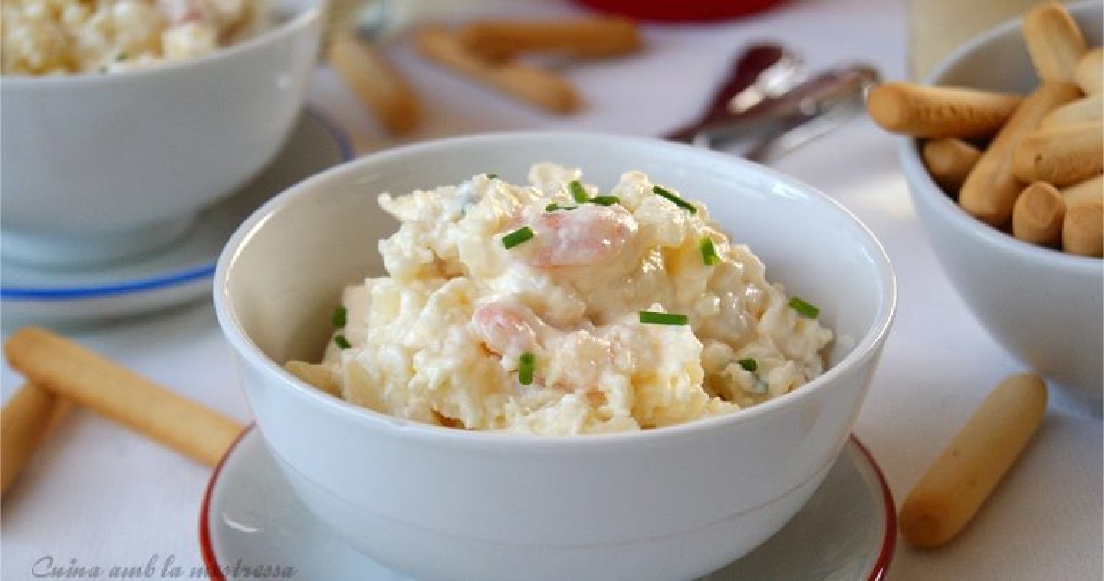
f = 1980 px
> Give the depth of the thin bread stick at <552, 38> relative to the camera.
26.2in
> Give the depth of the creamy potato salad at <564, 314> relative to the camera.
14.4in
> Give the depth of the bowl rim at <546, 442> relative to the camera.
13.0in
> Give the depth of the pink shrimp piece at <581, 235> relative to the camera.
14.4in
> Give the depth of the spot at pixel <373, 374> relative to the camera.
14.5in
